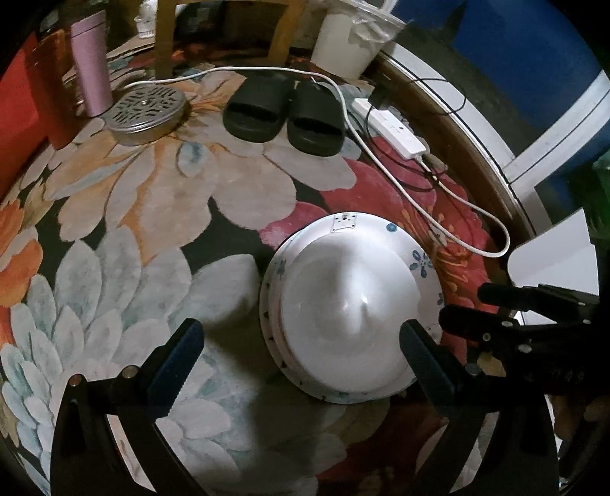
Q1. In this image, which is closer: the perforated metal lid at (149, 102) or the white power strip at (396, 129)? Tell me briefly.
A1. The perforated metal lid, by the look of it.

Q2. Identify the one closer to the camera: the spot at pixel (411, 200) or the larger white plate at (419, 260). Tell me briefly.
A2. Pretty sure it's the larger white plate at (419, 260).

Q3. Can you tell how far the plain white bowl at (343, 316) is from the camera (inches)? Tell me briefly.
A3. Around 8.7 in.

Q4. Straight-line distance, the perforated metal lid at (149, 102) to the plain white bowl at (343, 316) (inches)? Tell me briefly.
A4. 16.2 in or so.

